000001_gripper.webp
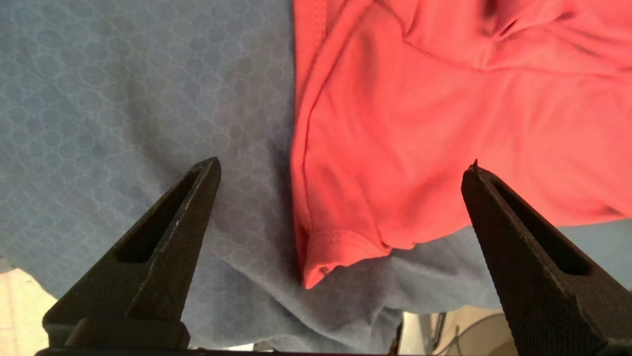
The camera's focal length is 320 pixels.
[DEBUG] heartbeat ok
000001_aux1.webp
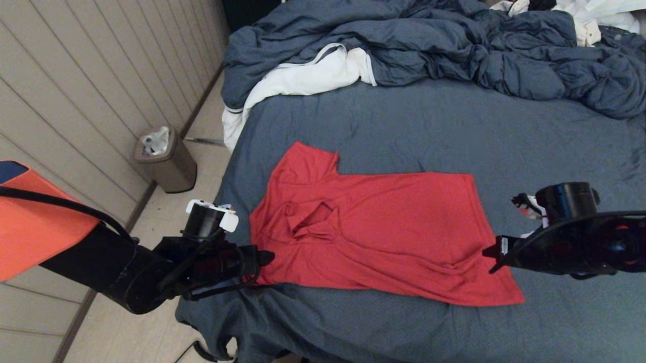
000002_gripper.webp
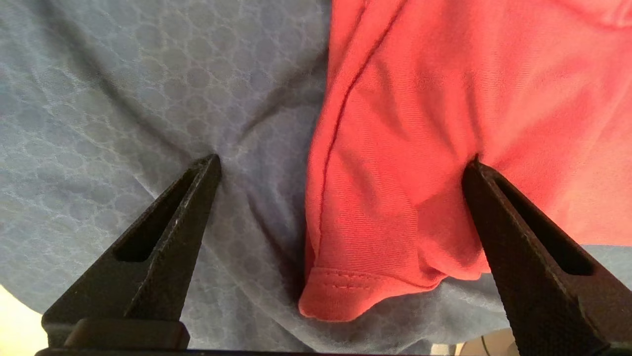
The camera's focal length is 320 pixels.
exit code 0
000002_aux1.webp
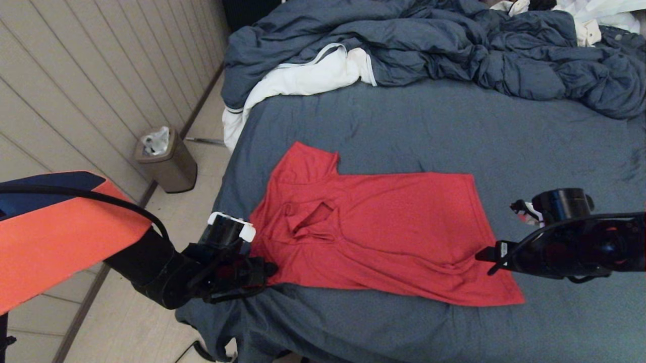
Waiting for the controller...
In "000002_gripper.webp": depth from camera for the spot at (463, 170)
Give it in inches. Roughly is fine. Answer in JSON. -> {"value_in": 5}
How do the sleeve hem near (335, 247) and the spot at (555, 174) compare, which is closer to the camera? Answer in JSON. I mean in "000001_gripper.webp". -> {"value": "sleeve hem near (335, 247)"}
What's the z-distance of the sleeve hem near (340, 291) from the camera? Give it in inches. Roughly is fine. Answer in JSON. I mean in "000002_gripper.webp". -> {"value_in": 4}
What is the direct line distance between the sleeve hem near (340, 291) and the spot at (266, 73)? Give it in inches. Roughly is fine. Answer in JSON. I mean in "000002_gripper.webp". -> {"value_in": 3}
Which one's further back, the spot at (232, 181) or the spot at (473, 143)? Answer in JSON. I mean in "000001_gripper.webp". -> {"value": "spot at (473, 143)"}
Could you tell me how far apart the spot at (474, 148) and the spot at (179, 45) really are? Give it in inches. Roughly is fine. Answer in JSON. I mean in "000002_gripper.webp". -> {"value_in": 4}
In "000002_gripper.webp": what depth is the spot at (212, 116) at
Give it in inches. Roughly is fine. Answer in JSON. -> {"value_in": 4}
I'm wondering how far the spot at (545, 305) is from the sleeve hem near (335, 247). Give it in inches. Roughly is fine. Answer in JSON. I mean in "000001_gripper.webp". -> {"value_in": 3}
